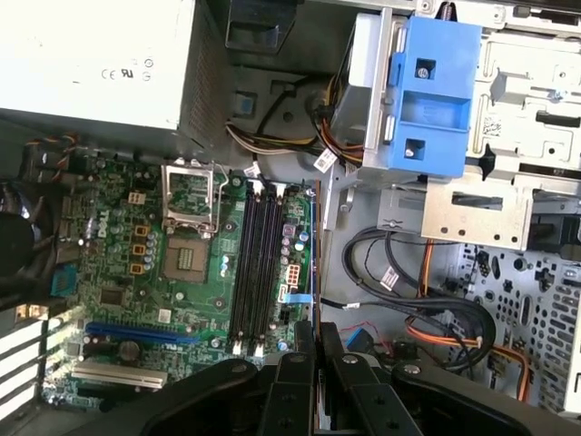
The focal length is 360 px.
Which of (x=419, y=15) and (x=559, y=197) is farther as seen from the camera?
(x=559, y=197)

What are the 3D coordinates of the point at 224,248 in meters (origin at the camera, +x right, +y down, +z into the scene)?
(-0.064, 0.025, 0.346)

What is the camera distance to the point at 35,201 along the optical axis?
267 millimetres

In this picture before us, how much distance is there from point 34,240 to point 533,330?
0.37 meters

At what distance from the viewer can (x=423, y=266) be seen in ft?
0.98

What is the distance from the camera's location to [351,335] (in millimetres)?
358

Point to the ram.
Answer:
(315, 258)

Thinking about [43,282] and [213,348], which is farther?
[213,348]

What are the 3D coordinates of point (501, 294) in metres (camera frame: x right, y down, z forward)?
(0.168, 0.058, 0.284)

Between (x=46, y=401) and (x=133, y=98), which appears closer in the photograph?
(x=133, y=98)

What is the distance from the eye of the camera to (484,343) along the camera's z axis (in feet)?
0.87

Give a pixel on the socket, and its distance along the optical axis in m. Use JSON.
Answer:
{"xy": [186, 258], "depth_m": 0.345}

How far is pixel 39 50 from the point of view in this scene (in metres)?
0.20

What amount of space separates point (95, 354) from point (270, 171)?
246 millimetres

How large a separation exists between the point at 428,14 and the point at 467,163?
0.08 metres

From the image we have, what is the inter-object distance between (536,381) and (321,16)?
27.4 centimetres

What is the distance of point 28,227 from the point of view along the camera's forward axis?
0.26 meters

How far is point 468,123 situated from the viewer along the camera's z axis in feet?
0.62

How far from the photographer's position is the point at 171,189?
0.34 meters
